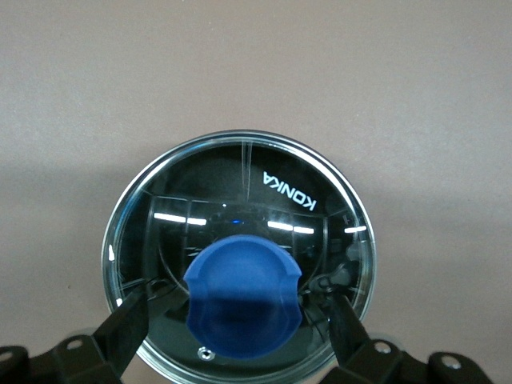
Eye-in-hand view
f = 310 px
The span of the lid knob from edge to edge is 51 mm.
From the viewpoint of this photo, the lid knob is 149 mm away.
